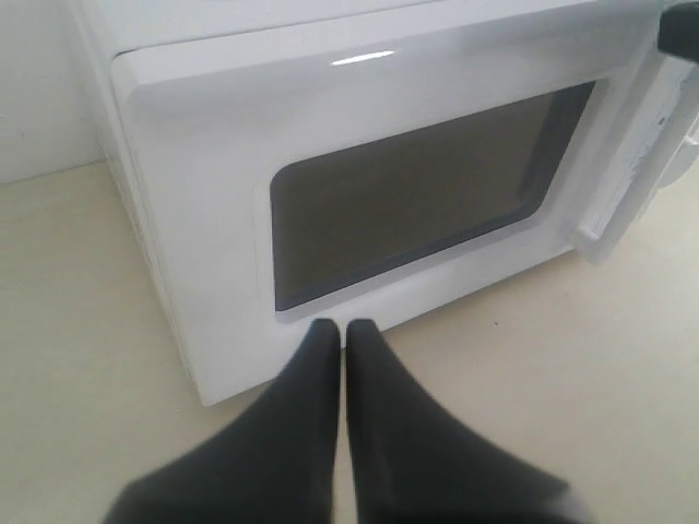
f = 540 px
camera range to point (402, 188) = 0.30 meters
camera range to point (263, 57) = 0.21 meters
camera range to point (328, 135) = 0.24 meters
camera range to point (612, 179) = 0.38 meters
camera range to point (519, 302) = 0.47 meters
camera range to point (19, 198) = 0.54 meters
